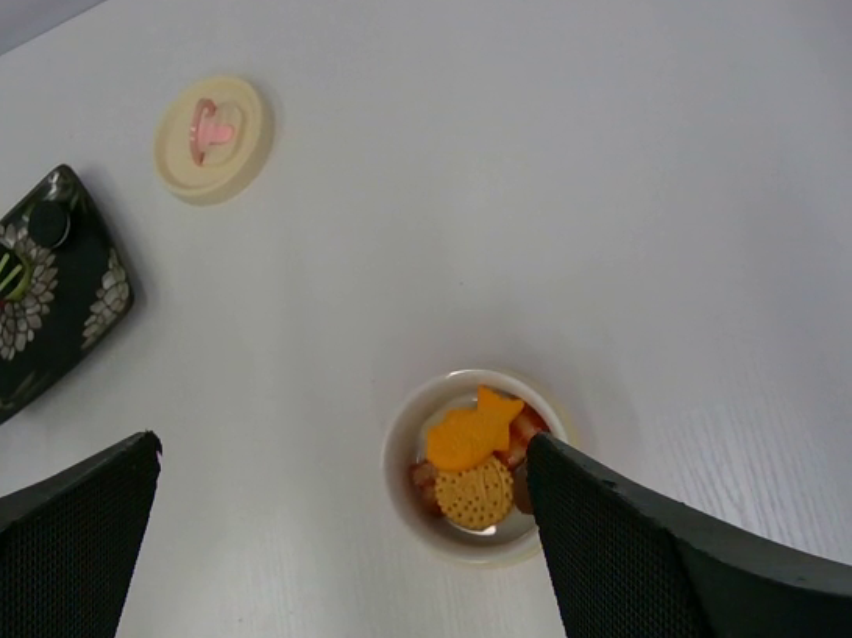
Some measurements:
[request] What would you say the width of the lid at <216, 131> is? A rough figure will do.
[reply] It measures about 0.11 m.
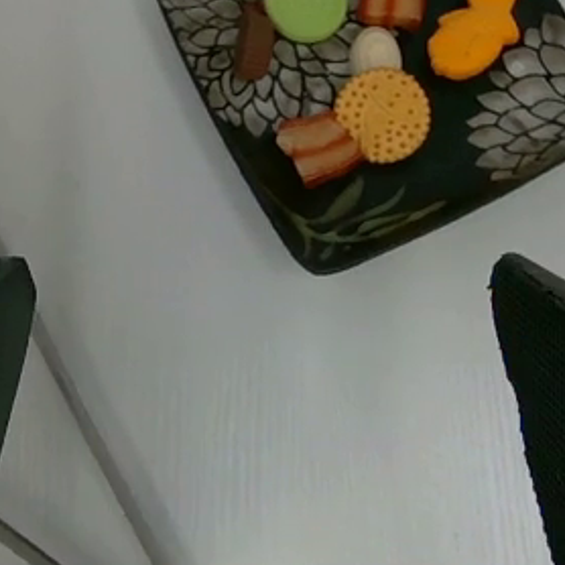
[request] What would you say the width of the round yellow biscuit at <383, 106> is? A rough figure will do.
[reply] It measures about 0.04 m.
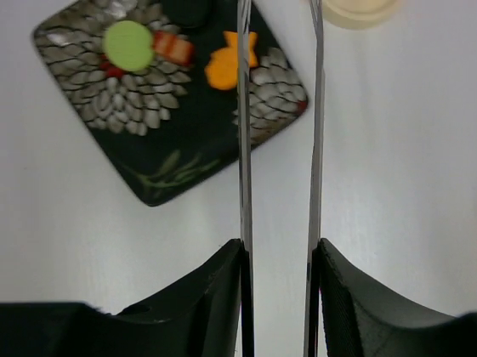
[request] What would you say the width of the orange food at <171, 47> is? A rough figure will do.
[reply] It measures about 0.02 m.
